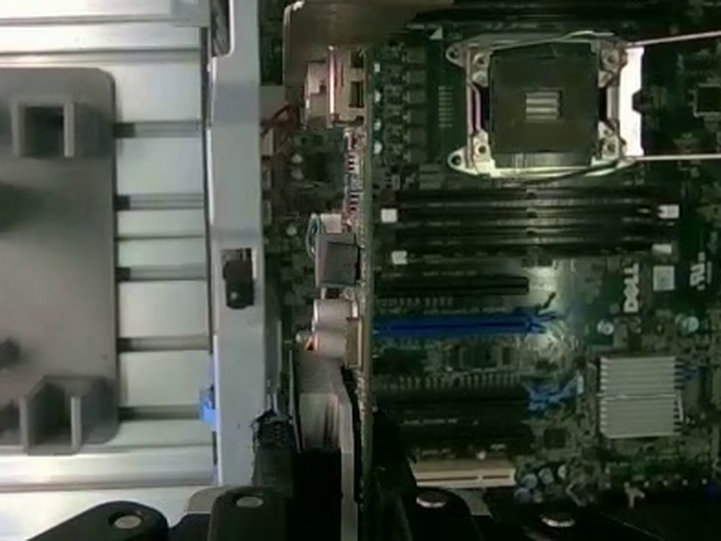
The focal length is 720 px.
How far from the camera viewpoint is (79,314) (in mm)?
389

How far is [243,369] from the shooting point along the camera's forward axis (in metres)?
0.24

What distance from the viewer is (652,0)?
0.38 metres

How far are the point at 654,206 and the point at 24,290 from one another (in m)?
0.34

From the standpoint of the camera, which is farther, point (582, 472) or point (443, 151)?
point (582, 472)

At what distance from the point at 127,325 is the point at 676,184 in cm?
31.1

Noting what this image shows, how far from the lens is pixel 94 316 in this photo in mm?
390

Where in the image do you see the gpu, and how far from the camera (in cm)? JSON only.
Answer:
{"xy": [336, 494], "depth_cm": 13.6}

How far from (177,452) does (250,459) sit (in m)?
0.19

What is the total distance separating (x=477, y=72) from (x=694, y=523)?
0.25 metres

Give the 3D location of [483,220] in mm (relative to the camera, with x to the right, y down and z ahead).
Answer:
(65, -27, 391)

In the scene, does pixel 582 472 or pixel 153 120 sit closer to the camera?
pixel 153 120

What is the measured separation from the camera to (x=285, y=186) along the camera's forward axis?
37.5 cm

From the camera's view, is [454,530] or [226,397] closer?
[454,530]

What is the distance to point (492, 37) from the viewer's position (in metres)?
0.38

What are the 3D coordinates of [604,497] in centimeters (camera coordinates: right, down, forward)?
(13.5, 12.6, 42.1)

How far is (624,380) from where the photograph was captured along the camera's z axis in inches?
16.05

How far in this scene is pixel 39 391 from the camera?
1.210ft

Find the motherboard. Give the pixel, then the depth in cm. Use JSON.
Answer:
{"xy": [540, 331], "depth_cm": 40.3}
